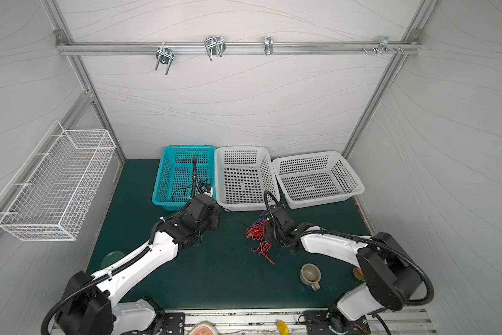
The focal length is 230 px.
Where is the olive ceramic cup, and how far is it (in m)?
(310, 274), 0.856 m
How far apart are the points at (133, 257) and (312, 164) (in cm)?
86.7
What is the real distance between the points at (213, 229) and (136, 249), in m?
0.283
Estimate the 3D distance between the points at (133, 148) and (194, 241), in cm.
79.6
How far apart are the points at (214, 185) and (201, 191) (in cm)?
29.3
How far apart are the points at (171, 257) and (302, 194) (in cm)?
67.2
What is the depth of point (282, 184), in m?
1.038
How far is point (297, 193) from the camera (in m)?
1.020
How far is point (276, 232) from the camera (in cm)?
73.1
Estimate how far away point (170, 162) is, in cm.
118.8
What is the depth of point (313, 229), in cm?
65.1
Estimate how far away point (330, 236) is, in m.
0.589
